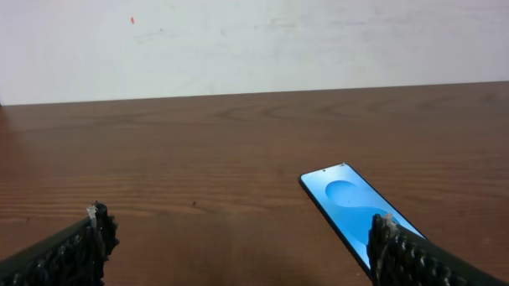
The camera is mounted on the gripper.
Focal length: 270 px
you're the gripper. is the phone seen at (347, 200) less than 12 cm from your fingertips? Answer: No
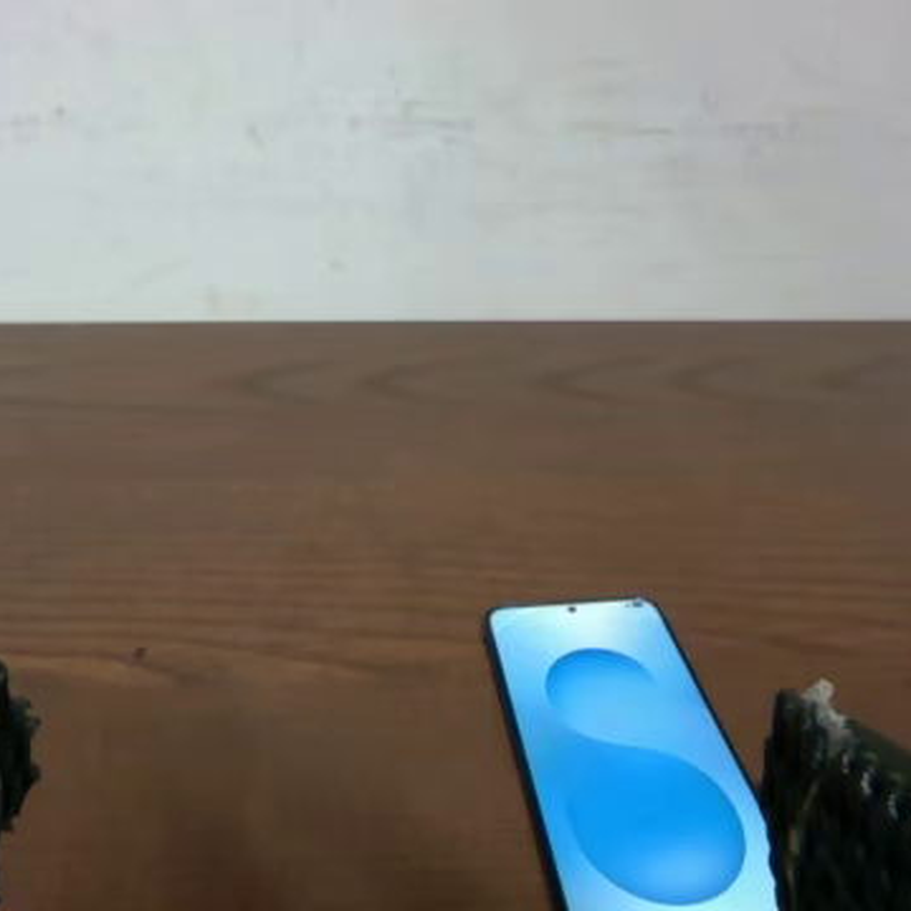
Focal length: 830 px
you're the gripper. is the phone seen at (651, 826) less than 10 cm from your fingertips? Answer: No
